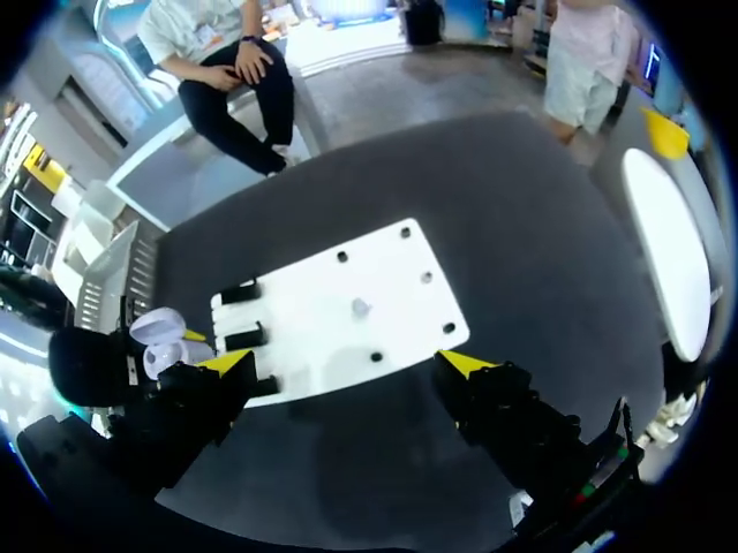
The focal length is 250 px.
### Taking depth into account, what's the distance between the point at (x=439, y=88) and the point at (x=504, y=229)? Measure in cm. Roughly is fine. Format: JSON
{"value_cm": 192}

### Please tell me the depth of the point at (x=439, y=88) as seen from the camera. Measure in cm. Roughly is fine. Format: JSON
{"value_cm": 148}

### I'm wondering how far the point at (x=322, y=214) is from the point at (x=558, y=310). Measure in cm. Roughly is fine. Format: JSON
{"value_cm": 34}

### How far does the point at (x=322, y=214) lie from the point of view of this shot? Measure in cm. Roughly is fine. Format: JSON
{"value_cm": 33}

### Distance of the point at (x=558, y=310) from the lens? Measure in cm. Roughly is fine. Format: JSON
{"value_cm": 21}

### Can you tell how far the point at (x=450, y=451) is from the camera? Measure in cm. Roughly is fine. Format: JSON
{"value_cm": 19}

